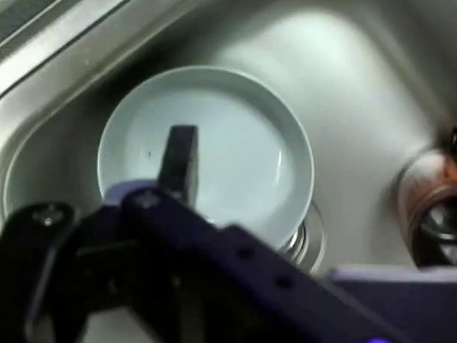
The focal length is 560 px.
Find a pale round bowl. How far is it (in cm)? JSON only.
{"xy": [228, 141], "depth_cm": 51.2}
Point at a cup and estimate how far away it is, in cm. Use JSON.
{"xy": [436, 202], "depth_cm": 43.3}
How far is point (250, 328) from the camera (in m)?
0.082
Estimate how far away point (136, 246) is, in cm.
11.1
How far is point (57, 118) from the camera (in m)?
0.398
